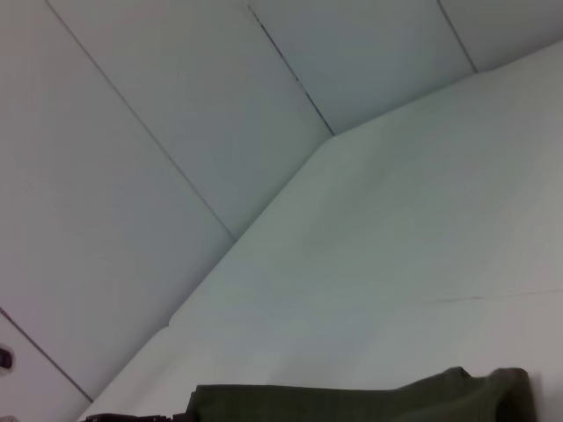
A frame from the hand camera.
I need to know: is the spot at (34, 27) nearer the camera than the spot at (207, 345) is? No.
Given the spot at (455, 180) and the spot at (529, 64), return the one closer to the camera. The spot at (455, 180).
Q: distance between the spot at (529, 64) and the spot at (455, 180)? Round it. Say it as you would aloud. Thirty-one centimetres.
What depth does the camera see the spot at (316, 400) at? Round it. Say it as you would aloud. Forty-six centimetres.
